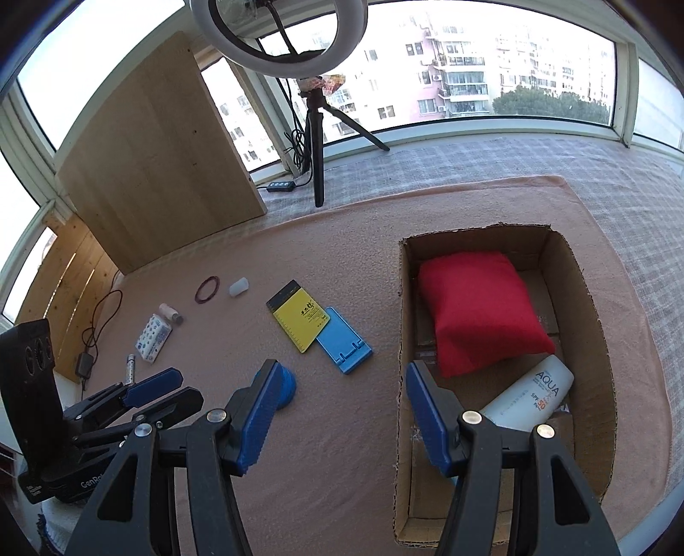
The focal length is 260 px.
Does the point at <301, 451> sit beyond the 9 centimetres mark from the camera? yes
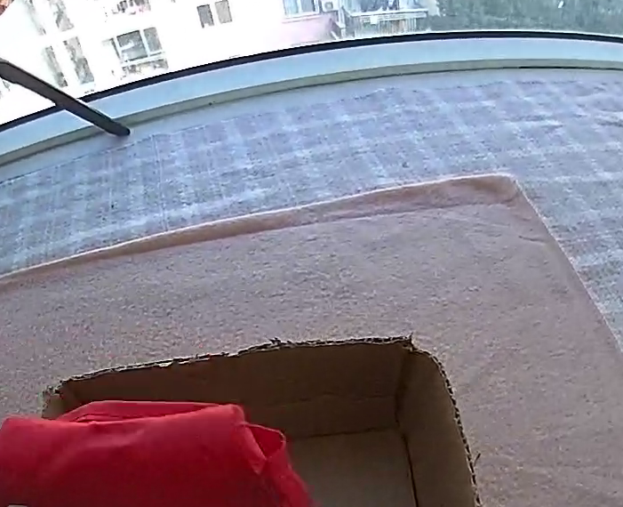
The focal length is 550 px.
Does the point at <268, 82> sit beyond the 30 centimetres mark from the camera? yes
